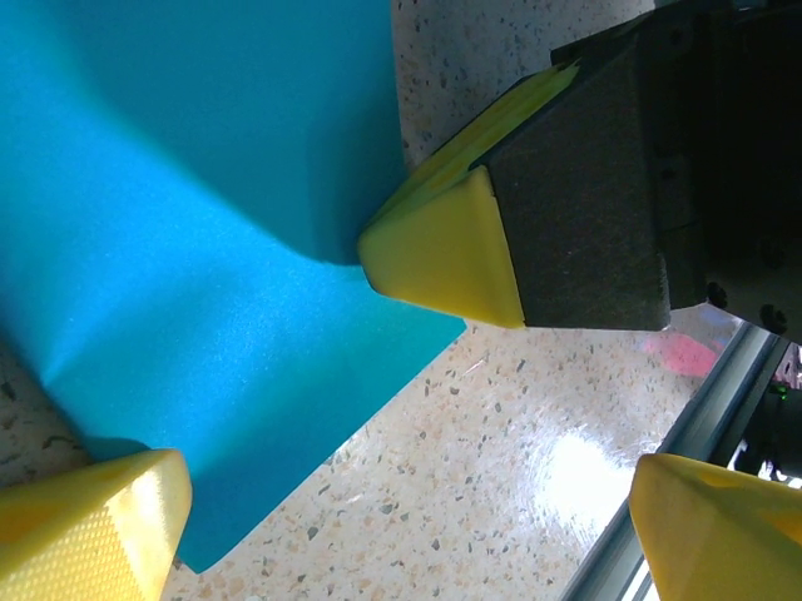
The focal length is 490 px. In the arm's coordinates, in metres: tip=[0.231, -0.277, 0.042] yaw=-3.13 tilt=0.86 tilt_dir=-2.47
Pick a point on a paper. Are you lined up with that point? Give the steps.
Paper: pixel (188, 251)
Spot straight below the gripper: (319, 443)
Gap right in the image ≈ -0.031 m
Gap up in the image ≈ 0.043 m
Image right, in the arm's axes = (cos(yaw), sin(yaw)) = (cos(-3.13), sin(-3.13)) = (-1.000, -0.012)
Image up, in the arm's axes = (-sin(yaw), cos(yaw)) = (0.012, -1.000)
Move = gap right · image right + gap up · image up = -0.031 · (-1.000, -0.012) + 0.043 · (0.012, -1.000) = (0.032, -0.043) m
Target = tip + move = (0.231, -0.277) + (0.032, -0.043) = (0.263, -0.320) m
Length of the move = √(0.032² + (-0.043)²) = 0.054 m
Lined up (within 0.02 m)? 0.054 ≥ 0.02, so no
